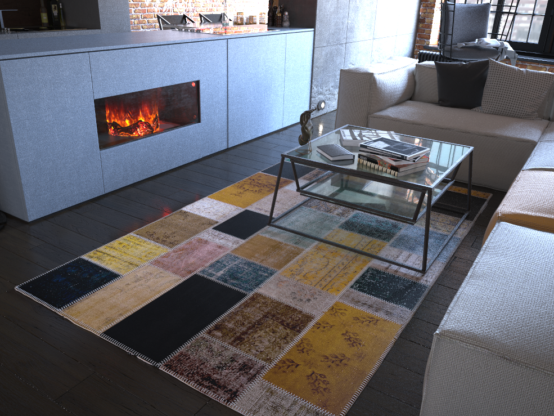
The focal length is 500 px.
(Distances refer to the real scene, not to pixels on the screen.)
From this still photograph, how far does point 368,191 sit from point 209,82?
4.99 feet

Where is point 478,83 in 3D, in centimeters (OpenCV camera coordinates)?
(146, -90, 361)

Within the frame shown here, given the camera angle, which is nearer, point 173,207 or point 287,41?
point 173,207

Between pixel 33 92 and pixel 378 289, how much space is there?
6.15 ft

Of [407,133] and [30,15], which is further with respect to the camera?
[30,15]

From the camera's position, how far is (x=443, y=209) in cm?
293

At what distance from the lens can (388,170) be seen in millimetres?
2252

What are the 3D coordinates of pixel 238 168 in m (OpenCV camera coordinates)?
(-0.27, -0.28, 3.50)

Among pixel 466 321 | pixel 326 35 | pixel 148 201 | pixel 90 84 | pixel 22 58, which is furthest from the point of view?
pixel 326 35

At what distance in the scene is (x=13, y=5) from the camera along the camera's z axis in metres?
5.18

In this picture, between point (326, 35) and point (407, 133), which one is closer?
point (407, 133)

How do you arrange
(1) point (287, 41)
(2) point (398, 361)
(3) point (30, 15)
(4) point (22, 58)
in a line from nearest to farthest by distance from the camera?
(2) point (398, 361) → (4) point (22, 58) → (1) point (287, 41) → (3) point (30, 15)

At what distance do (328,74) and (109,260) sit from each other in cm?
337

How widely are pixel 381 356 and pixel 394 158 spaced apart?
0.92 metres

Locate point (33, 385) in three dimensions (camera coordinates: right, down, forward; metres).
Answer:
(-0.76, 0.55, 1.56)

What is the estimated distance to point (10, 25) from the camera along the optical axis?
5.20m

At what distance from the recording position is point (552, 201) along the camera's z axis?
6.73 feet

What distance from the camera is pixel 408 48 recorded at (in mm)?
6765

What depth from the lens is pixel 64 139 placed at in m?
2.63

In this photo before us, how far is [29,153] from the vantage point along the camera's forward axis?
8.15 ft

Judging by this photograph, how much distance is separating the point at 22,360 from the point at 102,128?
5.04ft

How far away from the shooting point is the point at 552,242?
1.76m

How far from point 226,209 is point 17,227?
3.53 ft
